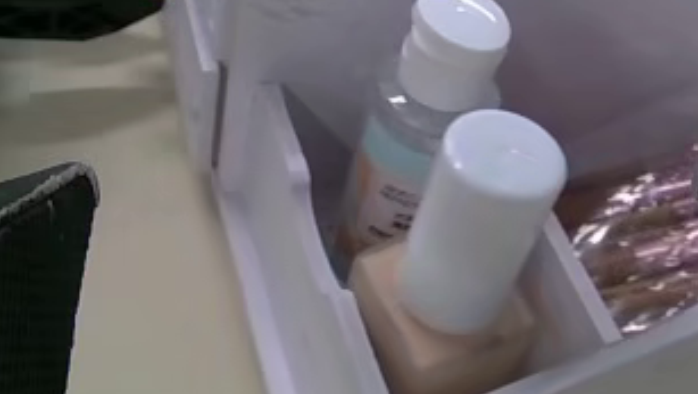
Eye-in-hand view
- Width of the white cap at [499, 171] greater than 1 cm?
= yes
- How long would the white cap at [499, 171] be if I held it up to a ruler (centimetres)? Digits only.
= 4.7
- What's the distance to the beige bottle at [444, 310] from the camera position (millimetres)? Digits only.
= 183
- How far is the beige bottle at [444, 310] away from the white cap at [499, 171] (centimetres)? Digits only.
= 3.4
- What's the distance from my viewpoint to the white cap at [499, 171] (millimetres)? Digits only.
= 167
